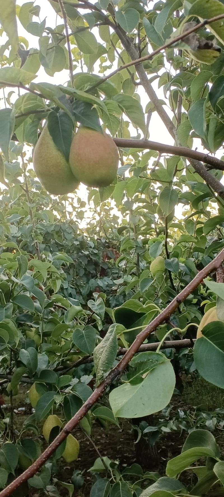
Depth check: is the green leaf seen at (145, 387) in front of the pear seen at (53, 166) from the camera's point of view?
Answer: Yes
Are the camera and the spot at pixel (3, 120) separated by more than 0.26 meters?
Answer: Yes
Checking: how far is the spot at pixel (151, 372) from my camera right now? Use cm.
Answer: I'd say 51.9 centimeters.
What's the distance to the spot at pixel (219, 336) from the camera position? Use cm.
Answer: Somewhere near 57.6 centimeters.
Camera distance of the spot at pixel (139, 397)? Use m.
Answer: Its depth is about 0.491 meters.
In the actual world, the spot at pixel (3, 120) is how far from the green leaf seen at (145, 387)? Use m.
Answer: That's roughly 0.362 meters.
